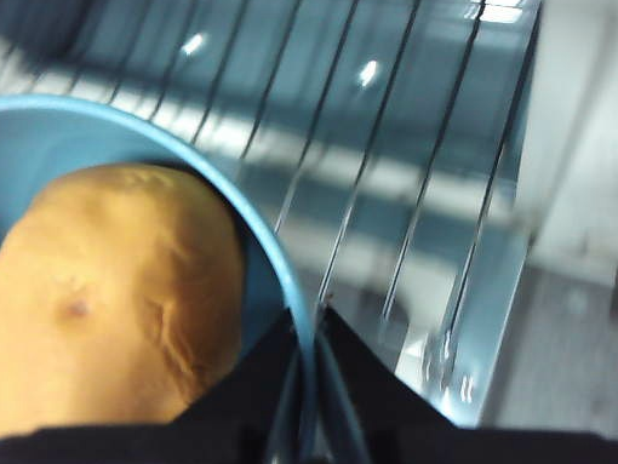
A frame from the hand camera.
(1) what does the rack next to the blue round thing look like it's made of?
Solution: it looks like it's made of metal wire.
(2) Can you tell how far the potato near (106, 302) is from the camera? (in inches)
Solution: around 4 inches
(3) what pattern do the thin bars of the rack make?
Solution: they make a row of roughly parallel lines.
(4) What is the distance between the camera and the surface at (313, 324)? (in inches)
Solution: around 5 inches
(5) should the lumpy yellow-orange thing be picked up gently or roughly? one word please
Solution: gently
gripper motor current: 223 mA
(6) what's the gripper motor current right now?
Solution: the gripper motor current is 223 mA.
